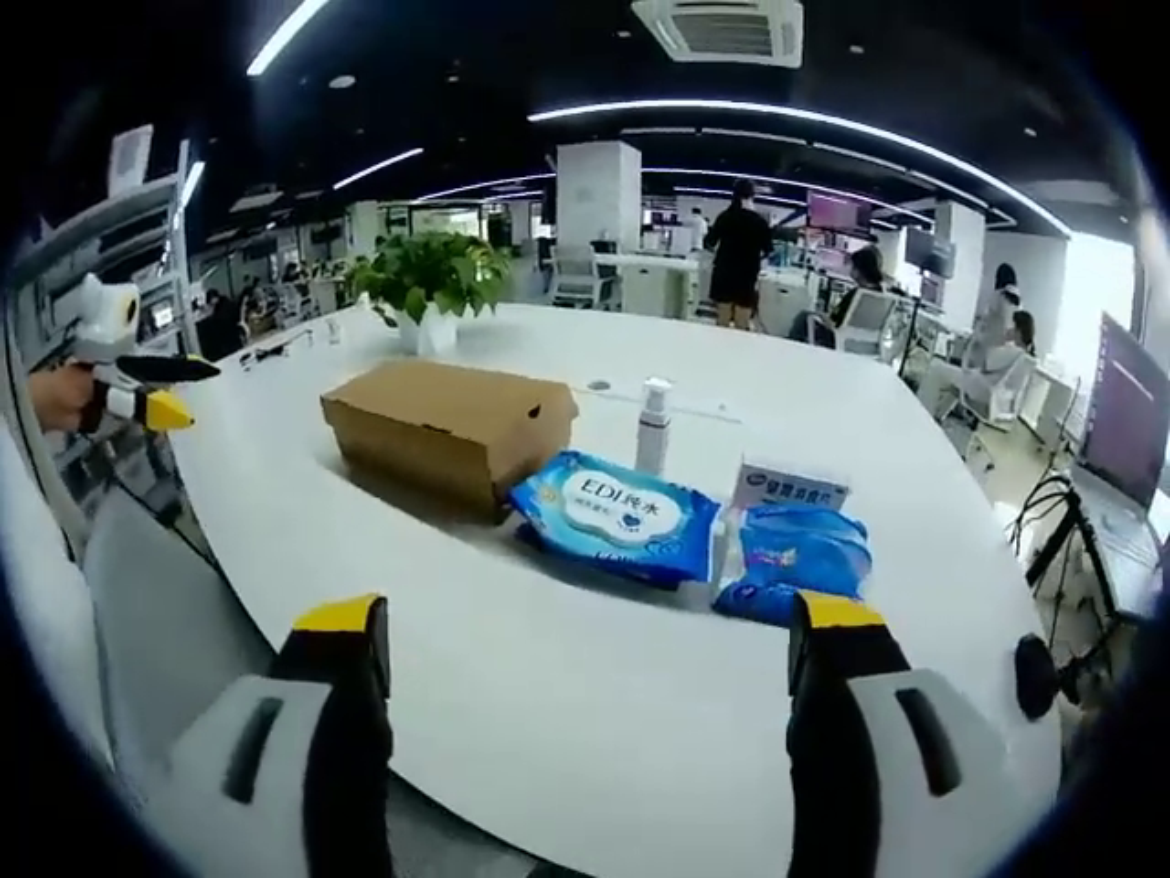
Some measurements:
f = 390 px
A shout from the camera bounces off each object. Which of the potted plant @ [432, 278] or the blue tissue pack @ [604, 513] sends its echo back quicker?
The blue tissue pack

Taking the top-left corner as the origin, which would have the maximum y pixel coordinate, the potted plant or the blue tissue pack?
The blue tissue pack

